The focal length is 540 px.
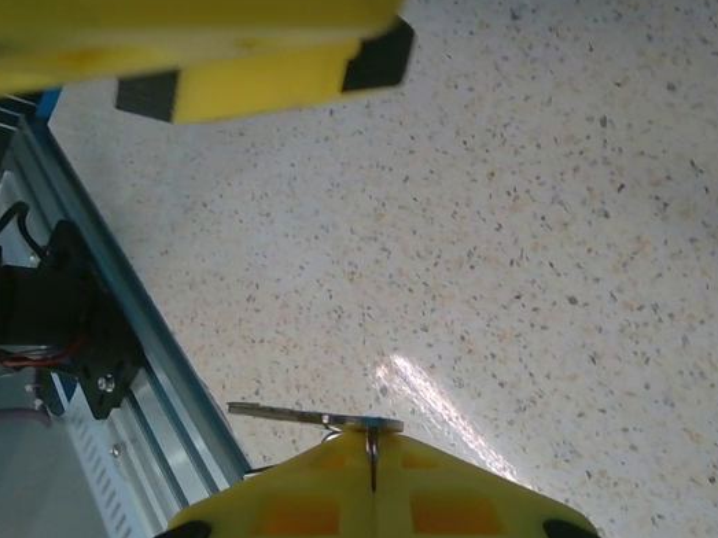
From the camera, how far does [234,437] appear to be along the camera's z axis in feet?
1.085

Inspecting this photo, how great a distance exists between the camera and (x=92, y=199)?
490 millimetres

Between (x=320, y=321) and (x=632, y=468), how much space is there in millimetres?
166

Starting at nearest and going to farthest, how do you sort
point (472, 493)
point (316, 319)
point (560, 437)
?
point (472, 493)
point (560, 437)
point (316, 319)

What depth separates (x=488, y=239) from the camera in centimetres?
24.3

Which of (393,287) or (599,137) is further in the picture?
(393,287)

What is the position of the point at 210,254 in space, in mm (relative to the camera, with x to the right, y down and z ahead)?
(-101, -10, 369)

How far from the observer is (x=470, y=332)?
0.242 meters

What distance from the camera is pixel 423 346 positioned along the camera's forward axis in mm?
256

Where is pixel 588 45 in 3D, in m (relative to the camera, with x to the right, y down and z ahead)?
(0.098, -0.095, 0.225)

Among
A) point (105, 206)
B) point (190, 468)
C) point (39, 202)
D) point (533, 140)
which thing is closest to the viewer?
point (533, 140)

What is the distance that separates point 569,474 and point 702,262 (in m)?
0.094

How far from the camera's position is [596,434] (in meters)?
0.204

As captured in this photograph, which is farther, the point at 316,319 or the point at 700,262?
the point at 316,319

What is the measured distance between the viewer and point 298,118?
0.333m

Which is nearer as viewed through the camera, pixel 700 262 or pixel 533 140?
pixel 700 262

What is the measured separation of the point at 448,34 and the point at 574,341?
164mm

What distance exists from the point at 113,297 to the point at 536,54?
1.171 feet

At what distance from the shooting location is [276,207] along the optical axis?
33.4cm

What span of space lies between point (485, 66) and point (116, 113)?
36.5 centimetres

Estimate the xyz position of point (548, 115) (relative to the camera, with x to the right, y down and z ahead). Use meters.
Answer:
(0.083, -0.067, 0.232)

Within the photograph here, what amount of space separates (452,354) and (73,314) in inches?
12.61

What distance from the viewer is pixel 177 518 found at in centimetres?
6.6
